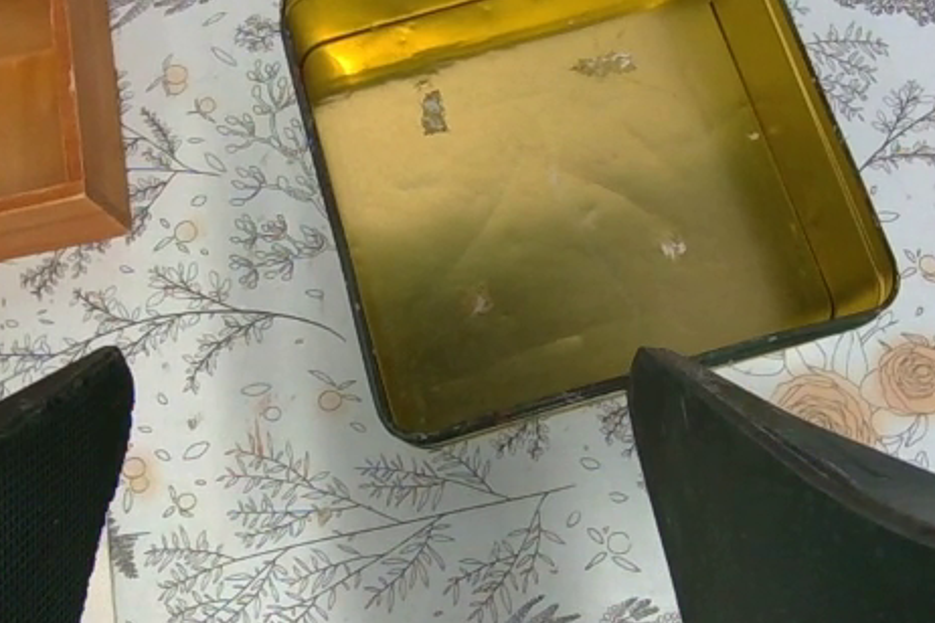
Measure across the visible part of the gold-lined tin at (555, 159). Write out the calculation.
True size ≈ 17.9 cm
Edge pixels: (332, 222), (816, 86)
Size in the image = sqrt((816 - 332)^2 + (222 - 86)^2) = 503 px
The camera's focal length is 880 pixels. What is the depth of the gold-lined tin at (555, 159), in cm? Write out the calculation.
Depth = focal length * true size / size in the image = 880 * 17.9 / 503 = 31.3 cm
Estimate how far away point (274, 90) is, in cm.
36.2
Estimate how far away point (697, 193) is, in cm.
33.5
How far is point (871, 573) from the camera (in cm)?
7.6
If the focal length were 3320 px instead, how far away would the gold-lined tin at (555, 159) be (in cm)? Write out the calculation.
Depth = focal length * true size / size in the image = 3320 * 17.9 / 503 = 118.1 cm
